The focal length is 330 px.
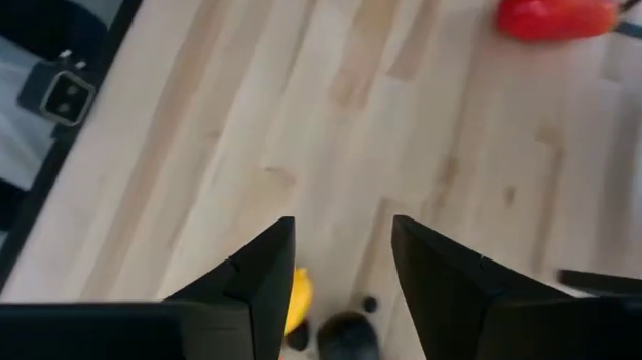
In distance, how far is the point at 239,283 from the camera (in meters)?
0.06

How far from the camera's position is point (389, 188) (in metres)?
0.34

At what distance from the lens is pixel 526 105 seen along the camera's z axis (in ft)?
1.18

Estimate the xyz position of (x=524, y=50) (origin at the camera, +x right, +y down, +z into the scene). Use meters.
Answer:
(0.227, -0.145, 0.370)

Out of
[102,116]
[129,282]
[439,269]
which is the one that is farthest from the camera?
[102,116]

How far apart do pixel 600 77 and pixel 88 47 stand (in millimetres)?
563

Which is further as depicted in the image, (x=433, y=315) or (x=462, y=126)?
(x=462, y=126)

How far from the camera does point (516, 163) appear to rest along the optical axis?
0.35 metres

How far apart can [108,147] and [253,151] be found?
14.9cm

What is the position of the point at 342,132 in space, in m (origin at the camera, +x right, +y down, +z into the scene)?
(0.022, -0.049, 0.349)

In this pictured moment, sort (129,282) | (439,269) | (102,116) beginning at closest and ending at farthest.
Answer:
(439,269) → (129,282) → (102,116)

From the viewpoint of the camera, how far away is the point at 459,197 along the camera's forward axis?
1.119ft

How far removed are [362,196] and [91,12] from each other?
0.36 m

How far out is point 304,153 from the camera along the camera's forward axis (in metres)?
0.34

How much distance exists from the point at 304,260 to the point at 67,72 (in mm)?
283

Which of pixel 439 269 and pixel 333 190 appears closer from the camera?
pixel 439 269

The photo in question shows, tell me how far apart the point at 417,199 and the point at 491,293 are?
28.8cm

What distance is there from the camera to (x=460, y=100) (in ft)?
1.18

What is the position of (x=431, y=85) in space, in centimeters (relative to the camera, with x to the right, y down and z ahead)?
(12.0, -10.2, 36.0)

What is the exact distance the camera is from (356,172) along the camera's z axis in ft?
1.12

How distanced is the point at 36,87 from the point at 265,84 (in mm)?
206

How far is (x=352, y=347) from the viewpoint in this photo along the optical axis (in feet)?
0.88
